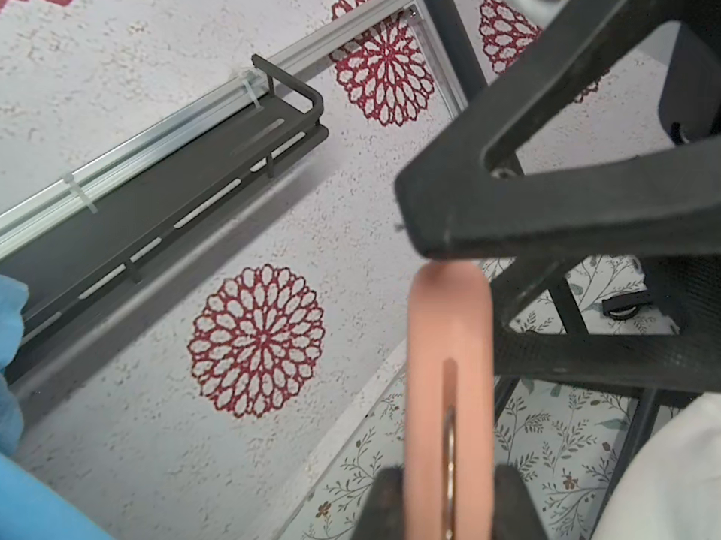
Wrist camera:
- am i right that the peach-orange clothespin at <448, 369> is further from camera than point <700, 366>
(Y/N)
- N.
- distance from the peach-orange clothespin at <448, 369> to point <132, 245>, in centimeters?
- They're about 43.4 cm apart.
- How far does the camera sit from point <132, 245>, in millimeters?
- Maybe 465 mm.
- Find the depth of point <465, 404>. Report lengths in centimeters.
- 7.8 cm or so.
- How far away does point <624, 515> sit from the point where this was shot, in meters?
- Its depth is about 0.306 m.
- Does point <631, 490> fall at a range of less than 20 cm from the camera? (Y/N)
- N.
